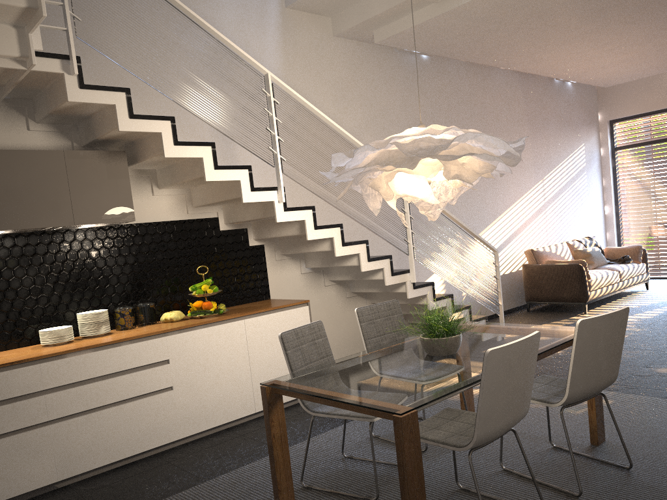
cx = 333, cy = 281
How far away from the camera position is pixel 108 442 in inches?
156

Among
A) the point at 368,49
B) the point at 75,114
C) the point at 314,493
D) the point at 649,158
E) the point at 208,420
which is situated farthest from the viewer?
the point at 649,158

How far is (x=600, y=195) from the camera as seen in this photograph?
10501 millimetres

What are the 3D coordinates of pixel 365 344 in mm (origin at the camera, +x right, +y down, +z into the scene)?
(220, 439, 4013)

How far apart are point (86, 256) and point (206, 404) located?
1.47m

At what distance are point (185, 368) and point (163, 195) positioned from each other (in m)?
1.53

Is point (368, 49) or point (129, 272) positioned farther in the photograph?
point (368, 49)

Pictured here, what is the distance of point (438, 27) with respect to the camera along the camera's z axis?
19.4ft

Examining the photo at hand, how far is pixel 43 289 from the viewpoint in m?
4.25

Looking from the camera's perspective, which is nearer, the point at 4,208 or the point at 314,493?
the point at 314,493

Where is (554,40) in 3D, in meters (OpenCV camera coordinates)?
(2.61, -2.85, 6.80)

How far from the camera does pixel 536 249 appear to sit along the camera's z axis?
27.4 feet

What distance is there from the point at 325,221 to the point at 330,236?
117 cm

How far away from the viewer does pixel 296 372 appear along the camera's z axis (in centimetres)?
321

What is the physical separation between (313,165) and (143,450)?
8.39 ft

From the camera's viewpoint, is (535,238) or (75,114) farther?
(535,238)

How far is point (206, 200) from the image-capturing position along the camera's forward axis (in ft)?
16.0

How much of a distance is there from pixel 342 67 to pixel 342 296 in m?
2.50

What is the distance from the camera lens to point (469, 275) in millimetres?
6199

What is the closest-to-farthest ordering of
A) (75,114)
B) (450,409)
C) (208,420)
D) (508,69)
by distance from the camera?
(450,409) → (75,114) → (208,420) → (508,69)

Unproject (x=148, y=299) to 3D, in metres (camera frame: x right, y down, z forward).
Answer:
(-1.53, 0.14, 4.78)

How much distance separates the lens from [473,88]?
7.89 metres

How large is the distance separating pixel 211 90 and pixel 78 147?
1.16 meters
